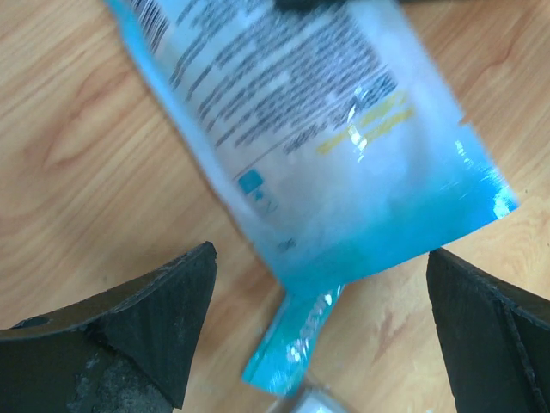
Prompt: Would the blue-white packet located at (307, 99) remain out ahead of the end effector after it moves 1 cm forward? (yes/no)
Response: Yes.

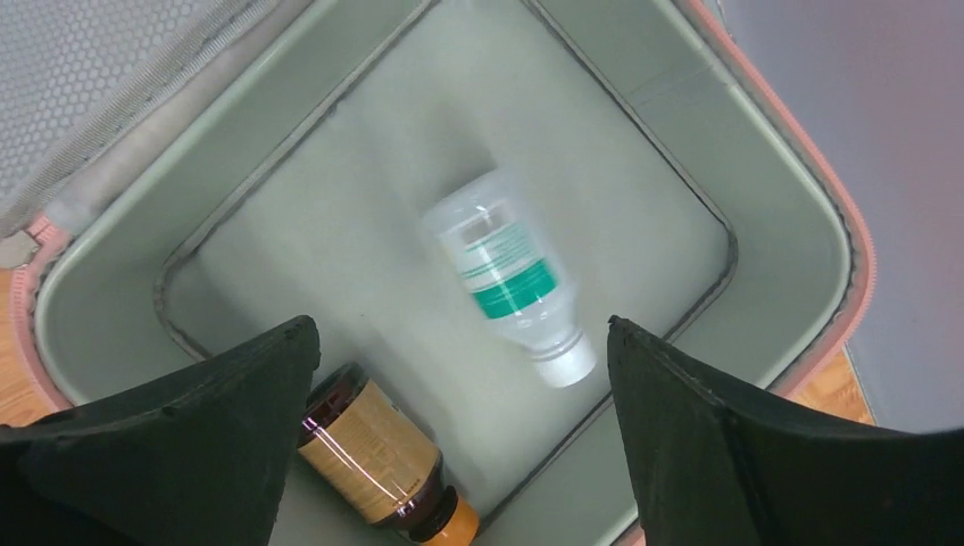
Prompt: Would the white bottle located at (516, 281) remain out ahead of the end effector after it moves 2 cm forward? (yes/no)
Response: Yes.

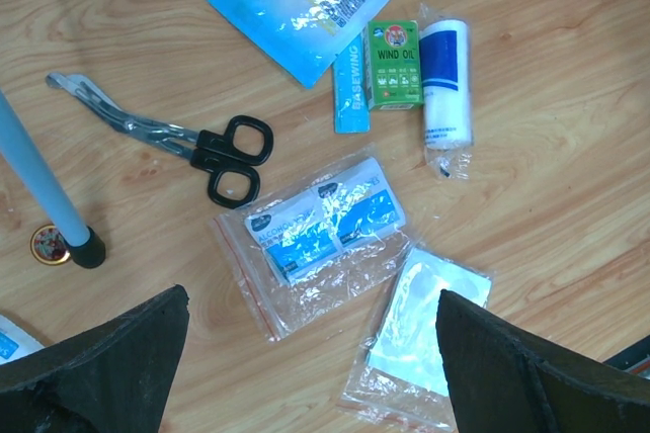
Prompt: Would the small round tin located at (51, 252) remain out ahead of the end effector after it moves 3.7 cm forward? (yes/no)
Response: Yes.

